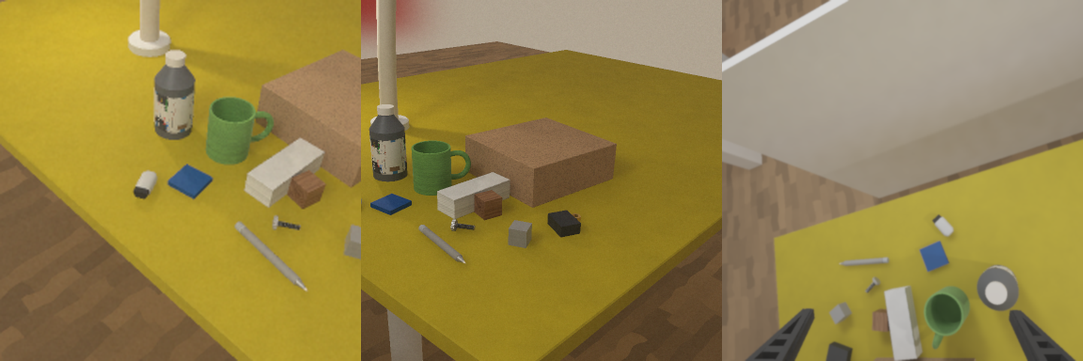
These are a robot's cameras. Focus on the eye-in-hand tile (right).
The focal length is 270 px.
The cube at (881, 320) sits 547 millimetres from the camera.
Of the two, the surface at (834, 113) and the plug at (943, 226), the one nearest the camera is the plug at (943, 226).
The z-distance from the camera to the tile at (934, 256) is 563 millimetres.
The depth gap between the mug at (946, 312) and the farther surface at (759, 211) is 1297 millimetres.
